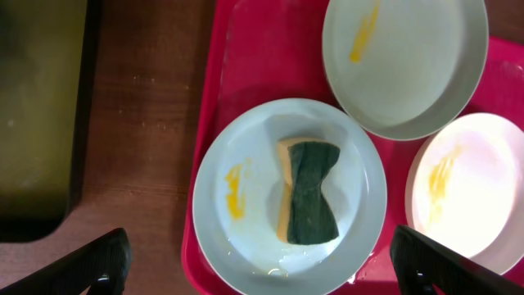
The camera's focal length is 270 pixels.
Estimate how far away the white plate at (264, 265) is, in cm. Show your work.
Actual size: about 18.8 cm
Opposite edges: (193, 196), (386, 196)
Apparent size = 386 - 193 = 193 px
Depth = focal length * actual size / apparent size = 270 * 18.8 / 193 = 26.3 cm
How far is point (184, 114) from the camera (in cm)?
23.9
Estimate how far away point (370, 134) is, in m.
0.284
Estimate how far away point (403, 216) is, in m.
0.295
